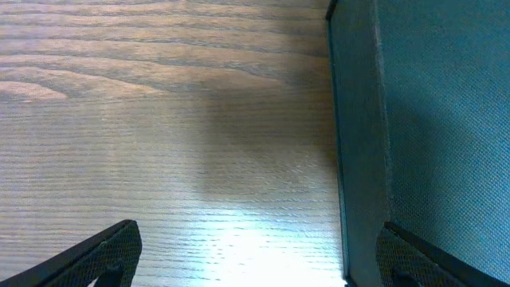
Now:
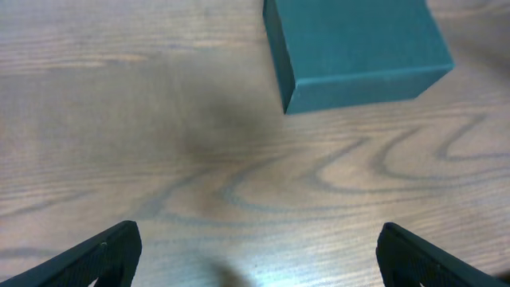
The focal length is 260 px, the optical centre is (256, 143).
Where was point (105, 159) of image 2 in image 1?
out of view
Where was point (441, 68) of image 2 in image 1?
out of view
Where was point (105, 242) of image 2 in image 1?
on the gripper
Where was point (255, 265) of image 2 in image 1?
out of view
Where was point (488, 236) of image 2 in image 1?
out of view
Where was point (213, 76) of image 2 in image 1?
[180, 157]
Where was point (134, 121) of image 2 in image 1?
[28, 230]
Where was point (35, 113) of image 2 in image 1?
out of view
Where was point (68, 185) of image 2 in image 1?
out of view
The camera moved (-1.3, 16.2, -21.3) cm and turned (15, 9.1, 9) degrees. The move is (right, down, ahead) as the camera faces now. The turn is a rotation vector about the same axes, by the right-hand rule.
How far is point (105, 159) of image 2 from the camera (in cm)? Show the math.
Match in image 1: out of view, so can't triangulate
Estimated depth ≈ 32.7 cm
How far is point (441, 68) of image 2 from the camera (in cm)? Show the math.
Match in image 1: out of view, so can't triangulate
Estimated depth ≈ 31.0 cm
